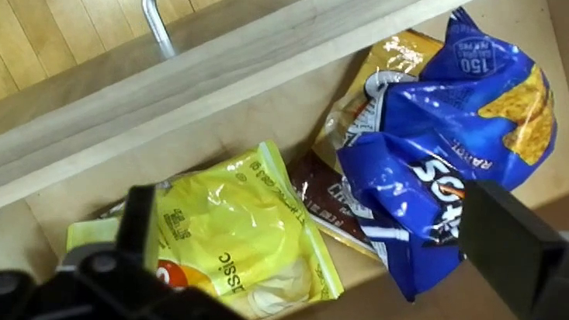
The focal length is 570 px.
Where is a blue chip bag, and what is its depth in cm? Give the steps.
Location: (455, 125)
Edges: (363, 231), (516, 47)
Size in the image = sqrt((516 - 363)**2 + (231 - 47)**2) = 239 px
Actual size ~ 11.9 cm
Distance from the camera = focal length * actual size / size in the image = 570 * 11.9 / 239 = 28.4 cm
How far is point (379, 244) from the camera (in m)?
0.313
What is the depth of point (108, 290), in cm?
10.7
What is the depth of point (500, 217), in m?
0.141
